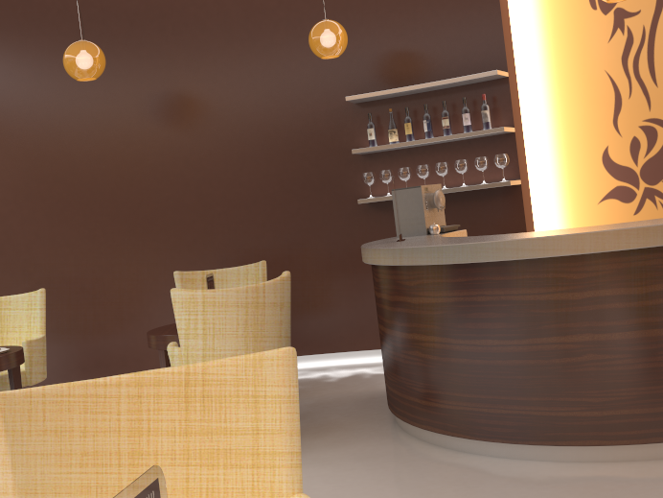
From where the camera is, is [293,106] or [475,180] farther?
[293,106]

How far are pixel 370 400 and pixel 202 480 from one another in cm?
386

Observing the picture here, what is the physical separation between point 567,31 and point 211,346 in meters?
4.36

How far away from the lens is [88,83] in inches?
299

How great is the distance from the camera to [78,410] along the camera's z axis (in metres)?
2.11

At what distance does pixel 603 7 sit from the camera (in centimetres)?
694

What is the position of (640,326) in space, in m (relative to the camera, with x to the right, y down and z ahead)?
(1.43, 0.36, 3.93)

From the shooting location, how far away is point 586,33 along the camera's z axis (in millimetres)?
7058

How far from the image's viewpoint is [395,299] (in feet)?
15.8

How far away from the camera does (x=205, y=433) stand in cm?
217

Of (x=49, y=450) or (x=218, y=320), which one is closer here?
(x=49, y=450)

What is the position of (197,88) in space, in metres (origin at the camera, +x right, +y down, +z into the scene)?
(-1.19, -1.43, 7.57)

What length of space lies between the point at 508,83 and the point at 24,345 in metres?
4.17

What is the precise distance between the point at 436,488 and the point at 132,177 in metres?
4.64

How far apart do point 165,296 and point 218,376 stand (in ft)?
18.5

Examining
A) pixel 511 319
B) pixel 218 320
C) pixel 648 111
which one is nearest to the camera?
pixel 511 319

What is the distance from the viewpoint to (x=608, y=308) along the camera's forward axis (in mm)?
3952

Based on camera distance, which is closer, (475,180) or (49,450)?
(49,450)

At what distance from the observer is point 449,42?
22.8 ft

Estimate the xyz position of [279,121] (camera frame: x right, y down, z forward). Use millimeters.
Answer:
(-461, -1128, 7488)

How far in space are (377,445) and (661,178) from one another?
3.53 meters

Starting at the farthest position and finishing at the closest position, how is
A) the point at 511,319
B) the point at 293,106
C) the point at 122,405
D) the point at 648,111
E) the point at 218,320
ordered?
1. the point at 293,106
2. the point at 648,111
3. the point at 218,320
4. the point at 511,319
5. the point at 122,405

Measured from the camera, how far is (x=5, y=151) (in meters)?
7.58
